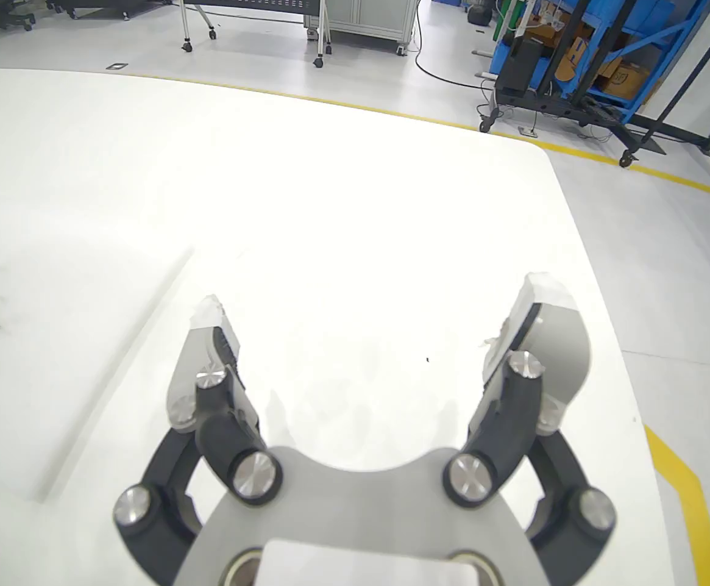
Tell me the distance from the viewpoint to the spot at 402,320. A rough figure will do.
Answer: 239 mm
Estimate the true distance between the spot at 312,179 and the spot at 570,107. A rough figure will do.
Answer: 2893 mm
How far from the camera would you say the spot at 416,213 is? A rough figure will do.
Answer: 307 mm
Which lies at a shorter distance from the camera: the mat @ 53,349 or the spot at 312,179?
Answer: The mat @ 53,349
Straight-line distance, the spot at 150,51 to the spot at 84,527? A rough figure will do.
Answer: 3428 mm
Camera distance of the spot at 84,527? A rough figure will do.
Answer: 151 mm
